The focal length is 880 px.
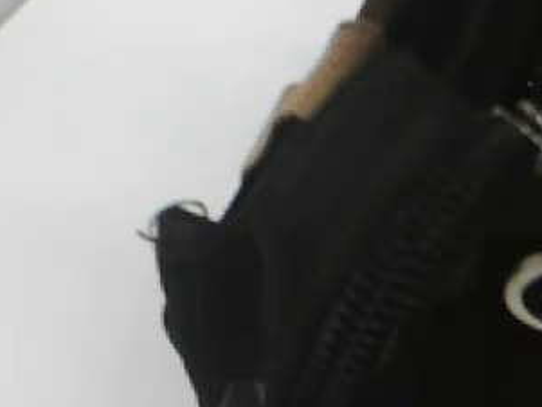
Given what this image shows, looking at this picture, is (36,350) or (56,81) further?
(56,81)

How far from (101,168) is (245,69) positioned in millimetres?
89

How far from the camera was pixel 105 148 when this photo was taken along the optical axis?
0.45 metres

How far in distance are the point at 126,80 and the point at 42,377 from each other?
0.578ft

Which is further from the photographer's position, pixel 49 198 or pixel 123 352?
pixel 49 198

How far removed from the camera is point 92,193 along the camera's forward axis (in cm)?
42.7

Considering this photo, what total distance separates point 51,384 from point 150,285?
5.7 cm

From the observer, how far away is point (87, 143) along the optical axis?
1.478 feet

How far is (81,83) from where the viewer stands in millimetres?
485

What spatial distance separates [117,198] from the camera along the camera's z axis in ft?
1.38

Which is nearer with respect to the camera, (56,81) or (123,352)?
(123,352)

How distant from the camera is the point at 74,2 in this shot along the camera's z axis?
1.760ft

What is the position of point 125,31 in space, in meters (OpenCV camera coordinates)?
(-0.082, -0.097, 0.504)

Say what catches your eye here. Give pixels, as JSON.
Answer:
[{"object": "zipper", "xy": [400, 283]}]

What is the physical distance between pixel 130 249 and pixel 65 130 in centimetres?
9.9

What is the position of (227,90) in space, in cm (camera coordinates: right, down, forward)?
(-2.2, -5.7, 44.7)

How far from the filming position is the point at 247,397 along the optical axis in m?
0.11

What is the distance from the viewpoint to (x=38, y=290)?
1.300 feet
